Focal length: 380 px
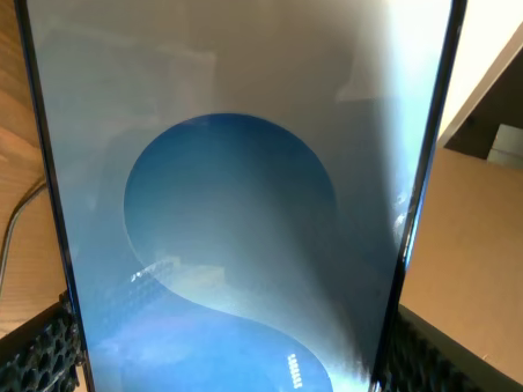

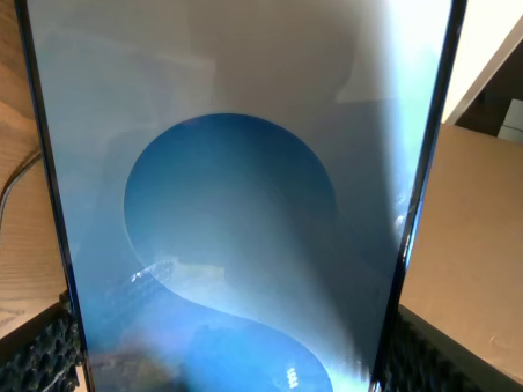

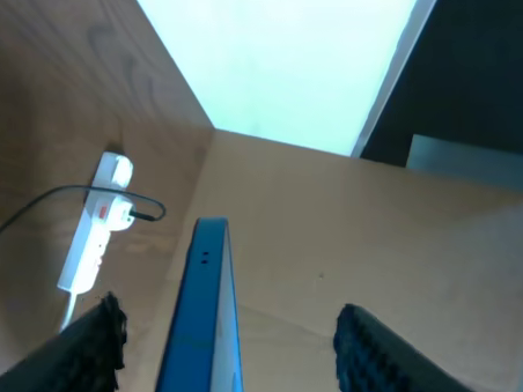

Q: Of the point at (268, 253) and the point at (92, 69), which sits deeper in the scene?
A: The farther one is the point at (268, 253).
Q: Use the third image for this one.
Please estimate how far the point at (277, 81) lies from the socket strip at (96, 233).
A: approx 38.4 cm
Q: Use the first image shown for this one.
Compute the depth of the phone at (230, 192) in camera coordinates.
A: Roughly 7.5 cm.
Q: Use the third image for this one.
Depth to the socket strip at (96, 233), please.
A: The camera is 52.3 cm from the socket strip at (96, 233).
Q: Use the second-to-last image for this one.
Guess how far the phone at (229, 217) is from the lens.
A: 7.8 cm, roughly.
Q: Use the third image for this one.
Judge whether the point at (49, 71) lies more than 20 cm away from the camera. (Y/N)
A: Y
